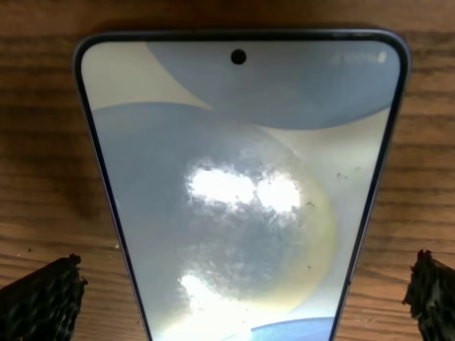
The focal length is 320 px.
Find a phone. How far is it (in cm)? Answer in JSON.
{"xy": [240, 118], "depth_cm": 7.8}
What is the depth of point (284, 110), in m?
0.08
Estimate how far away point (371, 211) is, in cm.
9.5
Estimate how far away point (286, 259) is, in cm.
10.4
